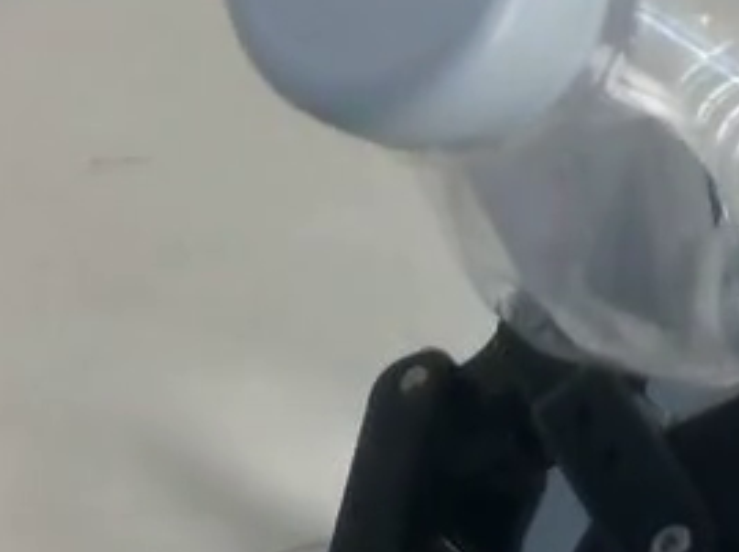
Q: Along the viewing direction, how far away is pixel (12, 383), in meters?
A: 0.433
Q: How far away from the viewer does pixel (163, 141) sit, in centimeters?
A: 37.1
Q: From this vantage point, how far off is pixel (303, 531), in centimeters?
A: 61.0
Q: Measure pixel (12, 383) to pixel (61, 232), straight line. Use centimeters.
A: 6.6
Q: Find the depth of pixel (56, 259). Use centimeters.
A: 39.3
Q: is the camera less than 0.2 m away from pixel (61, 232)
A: No
